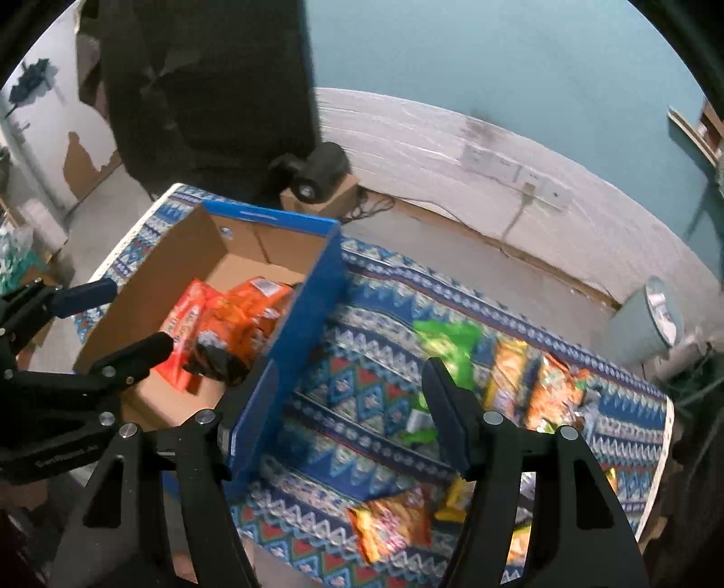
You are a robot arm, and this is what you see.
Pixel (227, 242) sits 0.42 m from the camera.
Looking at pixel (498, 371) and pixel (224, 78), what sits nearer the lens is pixel (498, 371).
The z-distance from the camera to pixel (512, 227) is 0.79 m.
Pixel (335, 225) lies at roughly 0.29 m from the camera.
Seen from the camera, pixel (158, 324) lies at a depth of 0.33 m.
